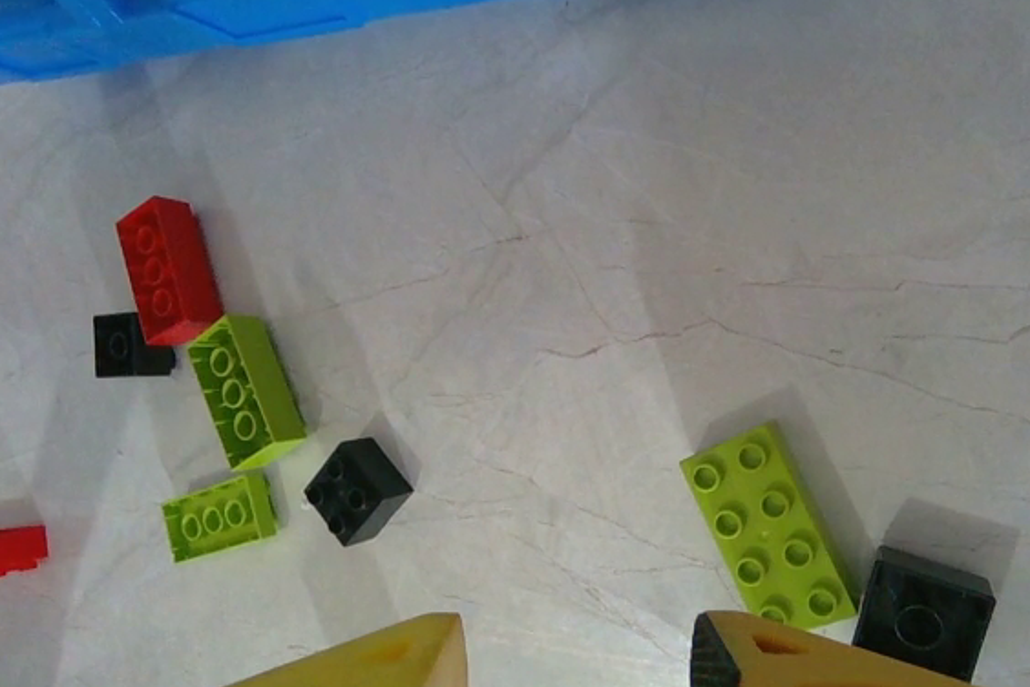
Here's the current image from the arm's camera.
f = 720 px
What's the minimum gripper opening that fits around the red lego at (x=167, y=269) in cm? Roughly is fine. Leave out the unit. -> 4
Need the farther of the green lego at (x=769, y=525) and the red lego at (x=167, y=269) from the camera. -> red lego
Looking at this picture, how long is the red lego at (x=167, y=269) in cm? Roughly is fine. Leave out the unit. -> 7
